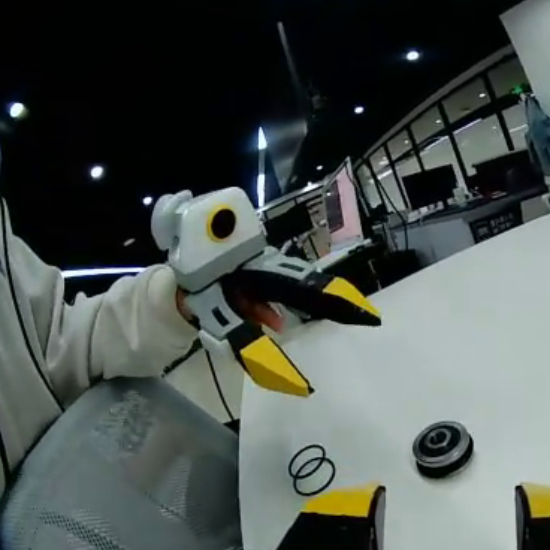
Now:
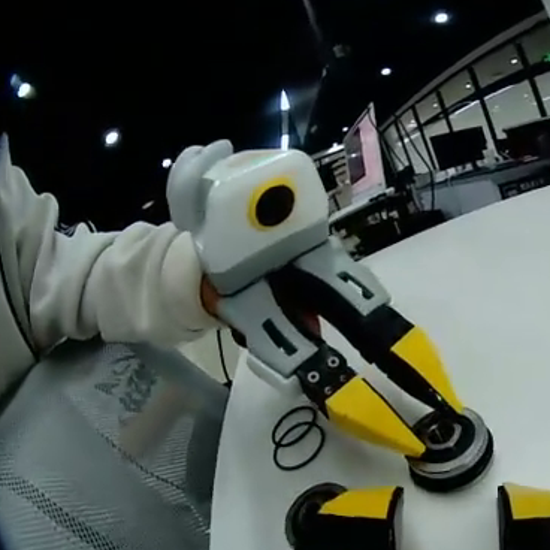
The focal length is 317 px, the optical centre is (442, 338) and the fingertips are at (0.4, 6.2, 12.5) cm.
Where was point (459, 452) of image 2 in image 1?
[442, 451]
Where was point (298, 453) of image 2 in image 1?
[314, 482]
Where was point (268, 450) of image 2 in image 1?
[287, 481]
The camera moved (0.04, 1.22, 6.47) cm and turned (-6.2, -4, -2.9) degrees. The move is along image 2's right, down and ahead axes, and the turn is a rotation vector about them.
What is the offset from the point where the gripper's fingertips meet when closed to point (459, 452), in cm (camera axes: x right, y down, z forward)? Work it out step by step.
Match in image 1: (442, 451)
Lens distortion: too large to triangulate
Estimated depth ≈ 13.2 cm
Right of the camera ≈ 0.8 cm
Down from the camera ≈ 5.0 cm
Offset = (right, down, depth) − fingertips = (0.8, 5.0, 13.2) − (0.4, 6.2, 12.5) = (0.4, -1.2, 0.7) cm
Between the fingers? maybe
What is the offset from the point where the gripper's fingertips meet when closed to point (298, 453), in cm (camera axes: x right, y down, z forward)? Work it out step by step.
Match in image 1: (314, 482)
Lens distortion: too large to triangulate
Estimated depth ≈ 18.9 cm
Right of the camera ≈ -9.8 cm
Down from the camera ≈ 7.8 cm
Offset = (right, down, depth) − fingertips = (-9.8, 7.8, 18.9) − (0.4, 6.2, 12.5) = (-10.2, 1.6, 6.4) cm
Between the fingers? no
